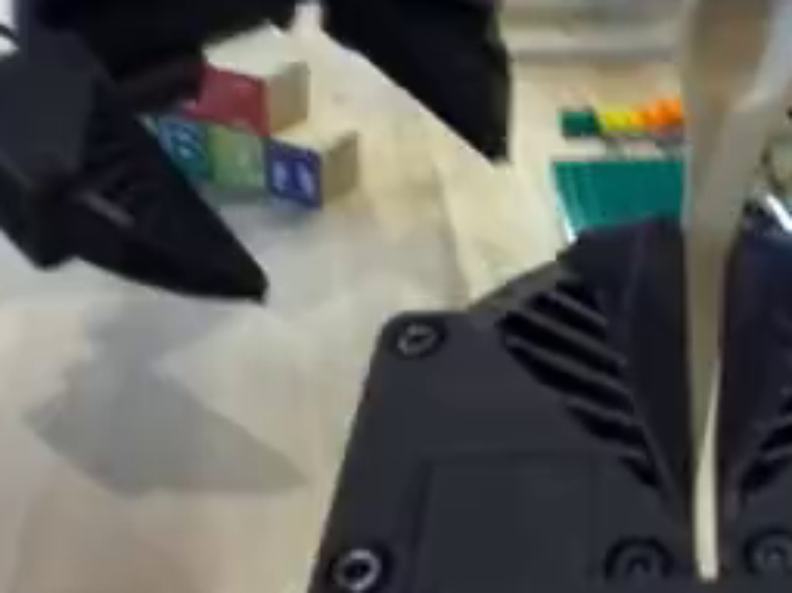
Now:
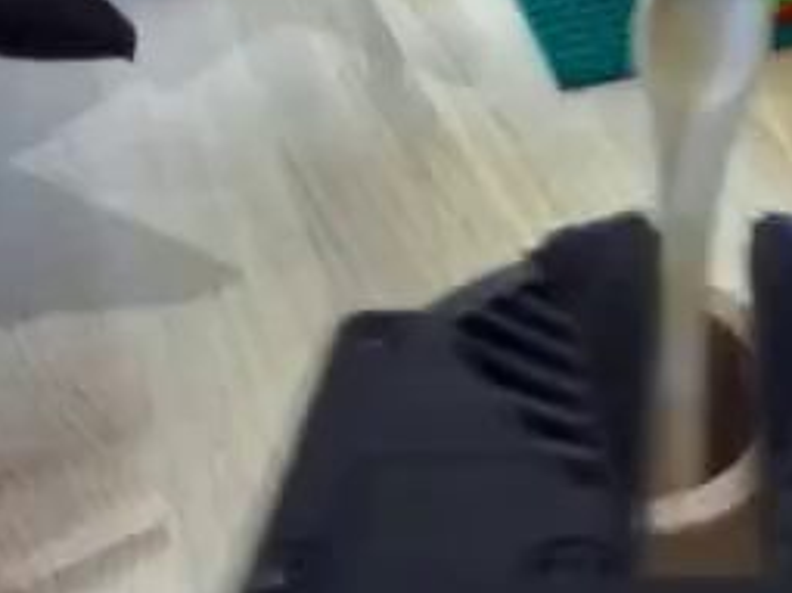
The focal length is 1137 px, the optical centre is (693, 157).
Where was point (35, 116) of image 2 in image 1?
[179, 329]
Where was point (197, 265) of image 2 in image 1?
[278, 468]
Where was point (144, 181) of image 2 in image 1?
[251, 392]
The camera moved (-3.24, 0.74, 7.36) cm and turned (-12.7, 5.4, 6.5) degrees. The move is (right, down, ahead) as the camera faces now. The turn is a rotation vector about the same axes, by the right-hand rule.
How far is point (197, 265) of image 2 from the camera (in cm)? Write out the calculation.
In image 1: (278, 468)
Lens distortion: small
Without the rotation = (278, 468) rotated by (12.7, -5.4, -6.5) degrees = (196, 266)
Shift in x = 196 − 197 = -1 px, too small to triangulate
Depth by eye ≈ 29.6 cm
